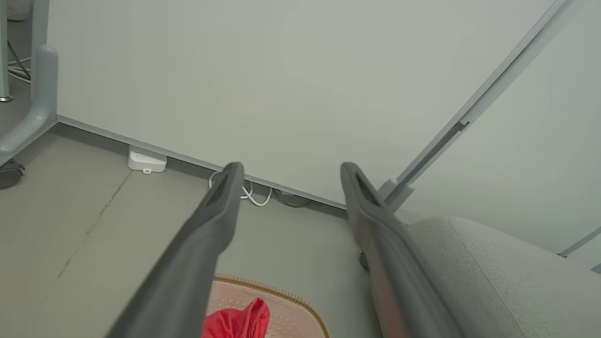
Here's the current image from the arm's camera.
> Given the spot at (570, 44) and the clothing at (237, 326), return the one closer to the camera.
The clothing at (237, 326), it seems.
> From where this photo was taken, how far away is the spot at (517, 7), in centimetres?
It's 55.5 centimetres away.
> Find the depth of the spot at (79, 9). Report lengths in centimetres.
Maybe 47.9 centimetres.
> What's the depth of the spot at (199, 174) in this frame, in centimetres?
Depth: 80.8 centimetres.
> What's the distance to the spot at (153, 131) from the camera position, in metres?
About 0.664 metres.
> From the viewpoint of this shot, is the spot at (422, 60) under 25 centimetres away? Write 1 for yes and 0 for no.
0
